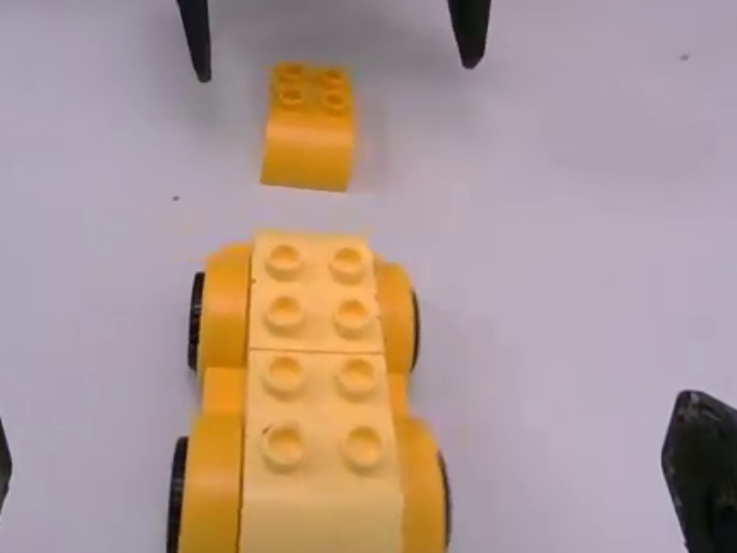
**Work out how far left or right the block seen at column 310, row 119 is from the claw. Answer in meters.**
left: 0.010 m

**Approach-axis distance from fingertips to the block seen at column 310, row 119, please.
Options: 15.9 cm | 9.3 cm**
15.9 cm

